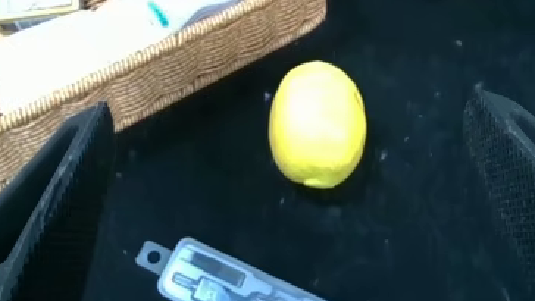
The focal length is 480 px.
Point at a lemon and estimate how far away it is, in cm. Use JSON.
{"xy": [316, 112], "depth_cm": 27.7}
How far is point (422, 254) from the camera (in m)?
0.297
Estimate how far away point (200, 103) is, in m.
0.341
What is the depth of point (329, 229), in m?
0.302
